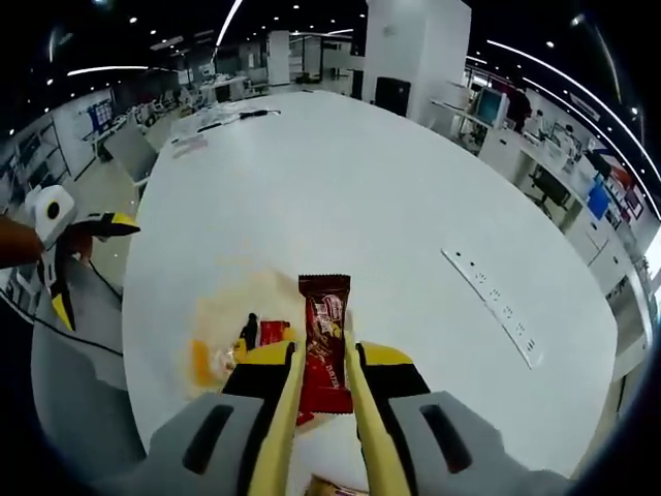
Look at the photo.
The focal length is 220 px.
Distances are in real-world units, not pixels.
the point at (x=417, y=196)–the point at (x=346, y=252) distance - 0.244m
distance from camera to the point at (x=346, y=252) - 0.347m
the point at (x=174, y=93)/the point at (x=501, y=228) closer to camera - the point at (x=501, y=228)
